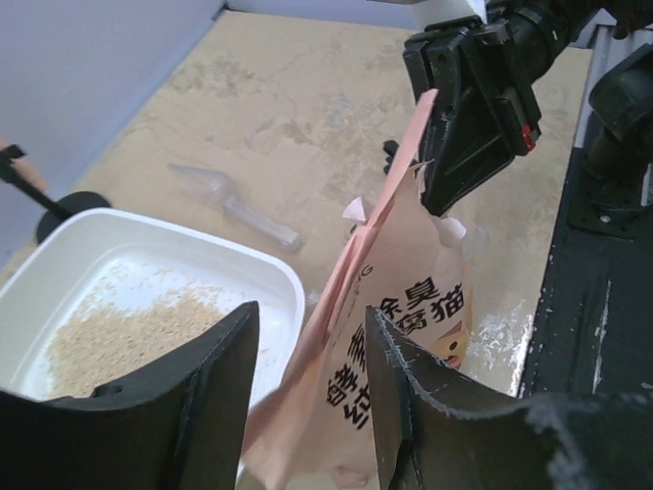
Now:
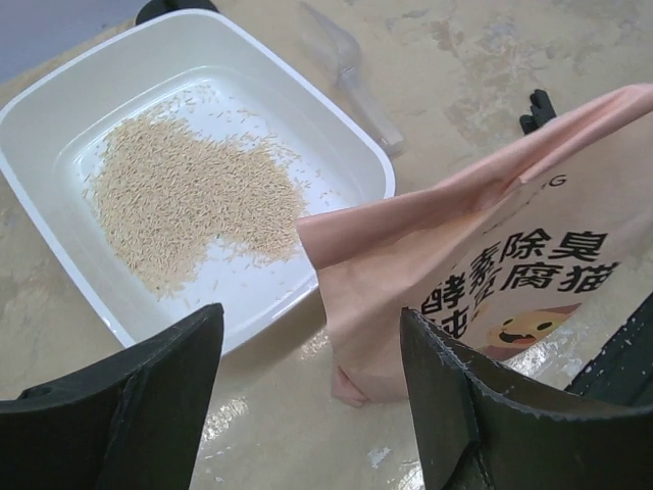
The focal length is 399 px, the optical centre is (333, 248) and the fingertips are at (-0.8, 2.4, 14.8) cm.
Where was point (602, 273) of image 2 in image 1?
[454, 296]
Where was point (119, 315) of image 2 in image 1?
out of view
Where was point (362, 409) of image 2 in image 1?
[366, 485]
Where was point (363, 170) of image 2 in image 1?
[274, 279]
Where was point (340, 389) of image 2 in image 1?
[342, 479]
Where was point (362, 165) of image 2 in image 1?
[272, 276]
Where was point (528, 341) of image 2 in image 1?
[454, 360]
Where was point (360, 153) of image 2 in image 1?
[265, 268]
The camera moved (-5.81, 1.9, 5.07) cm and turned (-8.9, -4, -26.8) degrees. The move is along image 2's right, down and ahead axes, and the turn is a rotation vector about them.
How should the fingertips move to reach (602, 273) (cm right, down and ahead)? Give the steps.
Same point in image 1: (454, 296)
Lens distortion: small
Without the rotation = (454, 296) rotated by (8.9, 4, 26.8) degrees = (461, 292)
Parallax in x = 461 - 602 = -141 px
Pixels from centre = 461 - 333 = 128 px
Depth = (focal length * move right - pixels from centre * move ahead) / parallax = (399 * (-5.81) - 128 * 5.07) / (-141) = (-2318.19 - 648.96) / (-141) = -2967.15 / (-141) = 21.0 cm
Right of the camera ~ 14.3 cm
Down from the camera ~ 1.3 cm
Offset = (right, down, depth) - fingertips = (14.3, 1.3, 21.0) - (-0.8, 2.4, 14.8) = (15.1, -1.1, 6.2) cm
Between the fingers? no
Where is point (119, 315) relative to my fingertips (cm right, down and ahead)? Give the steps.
Same point in image 1: out of view, so can't triangulate
Depth by eye ~ 32.3 cm
Right of the camera = (x - centre x) * depth / focal length = (119 - 333) * 32.3 / 399 = -17.3 cm
Down from the camera = (y - centre y) * depth / focal length = (315 - 248) * 32.3 / 399 = 5.4 cm
Offset = (right, down, depth) - fingertips = (-17.3, 5.4, 32.3) - (-0.8, 2.4, 14.8) = (-16.5, 3.0, 17.5) cm
Between the fingers? no
